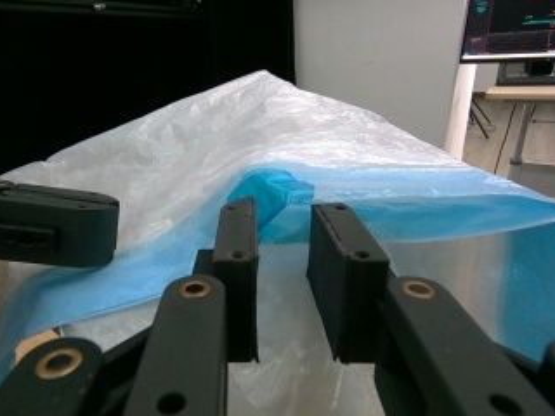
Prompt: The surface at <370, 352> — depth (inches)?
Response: 3.2

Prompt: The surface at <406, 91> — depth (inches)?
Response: 67.4

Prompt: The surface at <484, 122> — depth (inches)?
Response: 161.0

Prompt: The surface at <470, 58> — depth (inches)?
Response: 64.0

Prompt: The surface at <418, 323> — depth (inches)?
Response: 2.5

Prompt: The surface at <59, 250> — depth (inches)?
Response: 5.1

